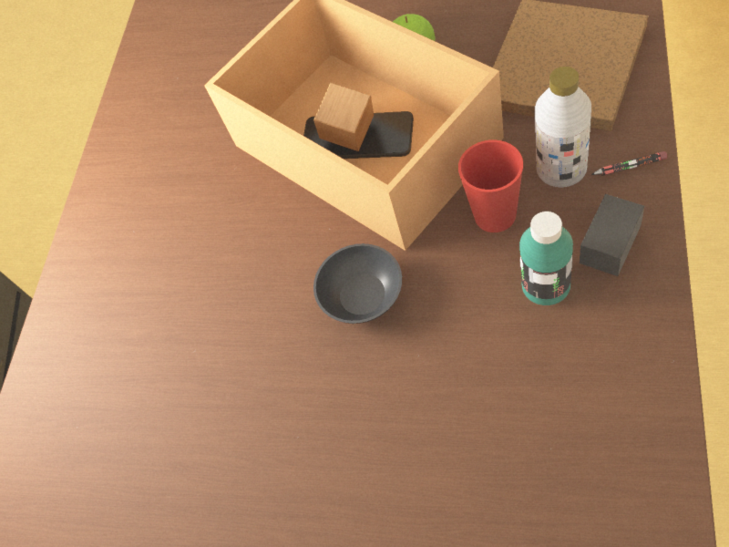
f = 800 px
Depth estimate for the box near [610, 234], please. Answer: About 0.871 m.
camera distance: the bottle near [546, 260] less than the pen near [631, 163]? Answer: Yes.
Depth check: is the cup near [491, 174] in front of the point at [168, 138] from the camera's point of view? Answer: Yes.
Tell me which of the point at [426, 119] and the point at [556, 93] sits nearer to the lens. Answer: The point at [556, 93].
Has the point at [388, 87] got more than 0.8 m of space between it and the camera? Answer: Yes.
